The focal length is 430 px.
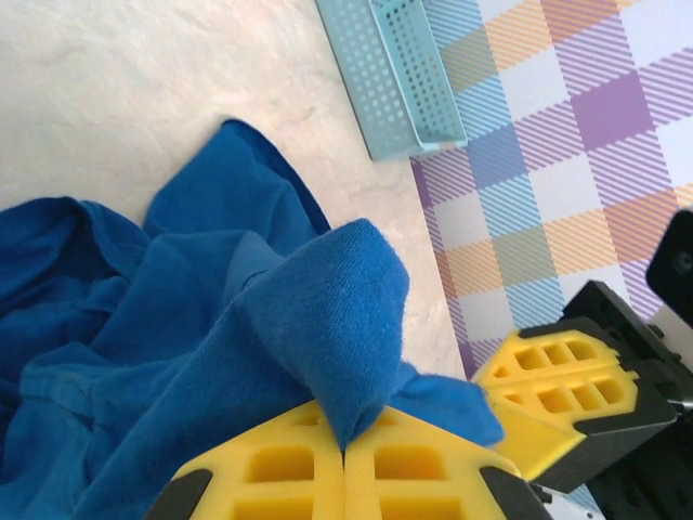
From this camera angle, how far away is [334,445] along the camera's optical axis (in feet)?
0.229

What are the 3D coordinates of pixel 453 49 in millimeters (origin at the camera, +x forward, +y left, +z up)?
(747, -199, 375)

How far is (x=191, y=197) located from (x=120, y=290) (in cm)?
11.6

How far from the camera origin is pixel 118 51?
35.1 centimetres

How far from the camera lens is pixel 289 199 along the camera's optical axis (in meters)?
0.426

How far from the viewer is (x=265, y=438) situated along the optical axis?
0.238 ft

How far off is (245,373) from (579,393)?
13.4cm

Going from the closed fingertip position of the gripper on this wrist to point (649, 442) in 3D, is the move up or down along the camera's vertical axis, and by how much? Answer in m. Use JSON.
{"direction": "down", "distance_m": 0.039}

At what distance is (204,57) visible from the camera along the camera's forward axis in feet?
1.392

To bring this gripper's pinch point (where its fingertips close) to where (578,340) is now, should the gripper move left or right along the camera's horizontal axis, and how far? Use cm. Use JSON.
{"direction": "right", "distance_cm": 10.0}

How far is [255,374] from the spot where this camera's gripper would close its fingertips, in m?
0.022

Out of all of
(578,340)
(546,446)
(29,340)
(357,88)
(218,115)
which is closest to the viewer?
(546,446)

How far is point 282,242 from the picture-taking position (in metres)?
0.404

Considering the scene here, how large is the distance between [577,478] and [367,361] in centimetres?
15.1

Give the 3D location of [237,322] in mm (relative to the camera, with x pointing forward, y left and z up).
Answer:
(97, 23, -14)

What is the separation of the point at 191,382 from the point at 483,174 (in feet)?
2.369

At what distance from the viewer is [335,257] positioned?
0.084m

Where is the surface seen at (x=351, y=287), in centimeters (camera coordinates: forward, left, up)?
(8.0, -0.2, -0.5)

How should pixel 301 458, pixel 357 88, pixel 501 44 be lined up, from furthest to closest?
1. pixel 501 44
2. pixel 357 88
3. pixel 301 458

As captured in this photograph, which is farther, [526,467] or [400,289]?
[526,467]

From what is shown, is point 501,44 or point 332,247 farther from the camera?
point 501,44

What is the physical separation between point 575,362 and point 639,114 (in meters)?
0.600

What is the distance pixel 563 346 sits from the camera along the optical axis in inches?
6.94

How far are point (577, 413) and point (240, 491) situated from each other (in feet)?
0.458

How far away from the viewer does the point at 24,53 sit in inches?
11.60

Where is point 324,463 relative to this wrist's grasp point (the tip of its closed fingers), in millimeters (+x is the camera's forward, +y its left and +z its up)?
(-28, 3, 4)

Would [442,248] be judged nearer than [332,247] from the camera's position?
No
